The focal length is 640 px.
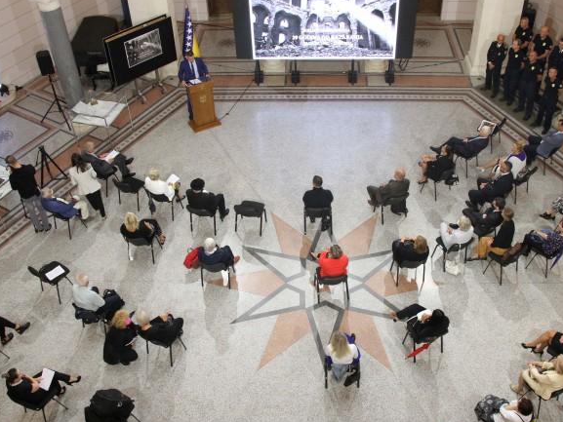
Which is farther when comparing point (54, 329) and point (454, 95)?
point (454, 95)

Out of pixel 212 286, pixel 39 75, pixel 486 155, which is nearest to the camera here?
pixel 212 286

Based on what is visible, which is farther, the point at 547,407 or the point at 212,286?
the point at 212,286

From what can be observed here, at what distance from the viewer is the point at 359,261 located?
31.8 ft

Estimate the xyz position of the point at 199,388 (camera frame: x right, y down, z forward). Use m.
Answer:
(-1.03, 2.24, 8.25)

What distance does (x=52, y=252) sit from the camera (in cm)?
1015

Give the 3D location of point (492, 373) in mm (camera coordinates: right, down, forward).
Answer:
(2696, 2083, 8196)

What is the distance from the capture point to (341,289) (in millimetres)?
9267

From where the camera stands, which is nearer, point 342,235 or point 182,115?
point 342,235

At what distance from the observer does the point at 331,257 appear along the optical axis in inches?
330

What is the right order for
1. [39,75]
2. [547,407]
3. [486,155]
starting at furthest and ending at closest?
[39,75] → [486,155] → [547,407]

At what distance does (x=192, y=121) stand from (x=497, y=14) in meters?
6.49

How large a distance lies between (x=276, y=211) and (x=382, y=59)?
4.59 meters

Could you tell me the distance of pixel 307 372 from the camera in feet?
27.3

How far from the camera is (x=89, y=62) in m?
13.7

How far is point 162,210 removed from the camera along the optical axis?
10764mm

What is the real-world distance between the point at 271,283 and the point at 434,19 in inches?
369

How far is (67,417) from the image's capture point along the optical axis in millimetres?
8055

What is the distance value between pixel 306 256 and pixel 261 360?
1954 mm

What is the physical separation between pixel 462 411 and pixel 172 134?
7432mm

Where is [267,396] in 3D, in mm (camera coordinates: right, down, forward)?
(-167, 2308, 8107)

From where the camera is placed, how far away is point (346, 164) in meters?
11.5

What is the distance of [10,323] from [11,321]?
419 millimetres
